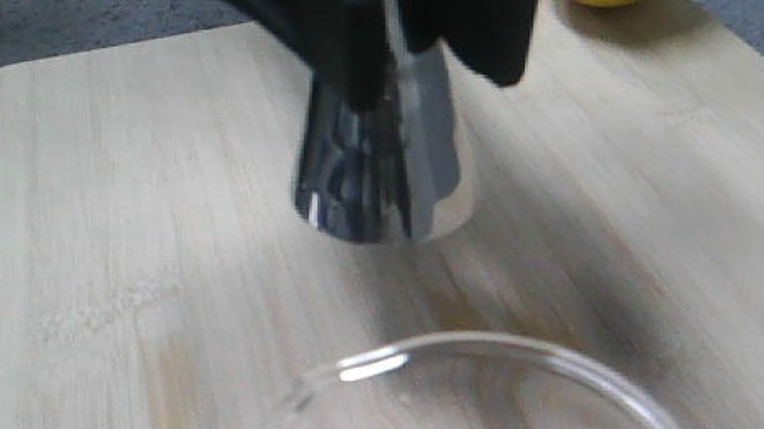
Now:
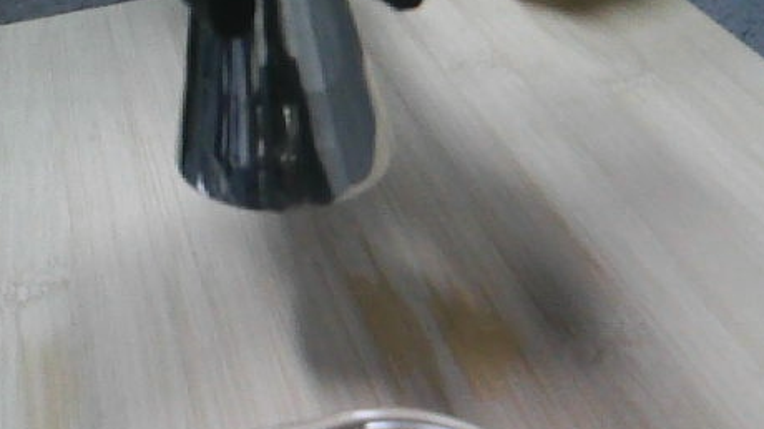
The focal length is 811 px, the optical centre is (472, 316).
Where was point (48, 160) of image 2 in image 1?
[152, 177]
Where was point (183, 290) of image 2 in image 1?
[281, 300]
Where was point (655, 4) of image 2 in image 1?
[708, 40]
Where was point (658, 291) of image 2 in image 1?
[716, 314]
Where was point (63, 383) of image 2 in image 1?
[180, 382]
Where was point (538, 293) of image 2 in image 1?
[605, 313]
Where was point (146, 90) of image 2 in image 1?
[237, 113]
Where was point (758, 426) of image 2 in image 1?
out of view
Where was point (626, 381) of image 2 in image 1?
[688, 396]
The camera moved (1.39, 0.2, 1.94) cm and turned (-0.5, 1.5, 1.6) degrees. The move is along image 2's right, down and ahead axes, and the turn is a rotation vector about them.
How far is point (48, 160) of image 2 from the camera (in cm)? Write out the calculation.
Same point in image 1: (152, 177)
Lens distortion: small
With the camera's turn undone = (152, 177) rotated by (0.5, -1.5, -1.6) degrees = (123, 178)
Shift in x = 123 - 48 = 75 px
Pixels from centre = 123 - 472 = -349 px
Depth = (focal length * move right - pixels from centre * move ahead) / shift = (811 * 1.39 - (-349) * 1.94) / 75 = (1127.29 - (-677.06)) / 75 = 1804.35 / 75 = 24.1 cm
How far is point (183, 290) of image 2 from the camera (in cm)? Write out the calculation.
Same point in image 1: (281, 300)
Lens distortion: small
With the camera's turn undone = (281, 300) rotated by (0.5, -1.5, -1.6) degrees = (258, 298)
Shift in x = 258 - 183 = 75 px
Pixels from centre = 258 - 472 = -214 px
Depth = (focal length * move right - pixels from centre * move ahead) / shift = (811 * 1.39 - (-214) * 1.94) / 75 = (1127.29 - (-415.16)) / 75 = 1542.45 / 75 = 20.6 cm
